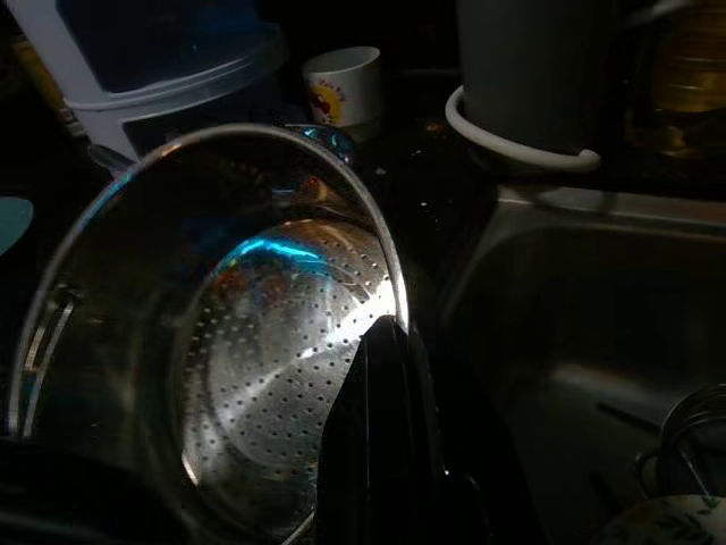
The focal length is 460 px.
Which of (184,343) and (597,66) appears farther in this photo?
(597,66)

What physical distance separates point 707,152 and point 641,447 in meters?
0.261

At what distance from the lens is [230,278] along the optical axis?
191 mm

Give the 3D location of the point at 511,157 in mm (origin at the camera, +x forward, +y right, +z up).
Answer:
(341, 111, 80)

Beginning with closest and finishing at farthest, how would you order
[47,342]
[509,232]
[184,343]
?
[47,342], [184,343], [509,232]

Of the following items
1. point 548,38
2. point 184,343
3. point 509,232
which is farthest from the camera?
point 509,232

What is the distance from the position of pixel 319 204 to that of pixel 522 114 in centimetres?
25.0

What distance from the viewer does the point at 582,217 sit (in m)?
0.385

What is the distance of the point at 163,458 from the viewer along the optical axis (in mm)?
172

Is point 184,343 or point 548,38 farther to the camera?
point 548,38

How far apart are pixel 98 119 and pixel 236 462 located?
1.223ft

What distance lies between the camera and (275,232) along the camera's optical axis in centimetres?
18.3

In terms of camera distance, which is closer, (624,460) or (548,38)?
(548,38)

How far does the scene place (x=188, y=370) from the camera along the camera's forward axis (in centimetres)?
18.8

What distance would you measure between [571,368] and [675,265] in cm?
14.5

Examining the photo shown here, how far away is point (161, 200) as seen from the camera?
0.533ft

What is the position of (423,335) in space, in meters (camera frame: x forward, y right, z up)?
(0.089, 0.012, -0.013)

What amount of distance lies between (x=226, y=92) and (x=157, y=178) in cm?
29.0

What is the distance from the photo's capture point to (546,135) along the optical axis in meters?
0.357

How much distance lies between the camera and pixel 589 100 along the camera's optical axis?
0.348 meters

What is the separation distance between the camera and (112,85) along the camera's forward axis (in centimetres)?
39.7

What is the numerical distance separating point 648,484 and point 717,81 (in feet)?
1.024

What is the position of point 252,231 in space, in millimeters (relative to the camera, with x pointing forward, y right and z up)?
(184, -43, 14)
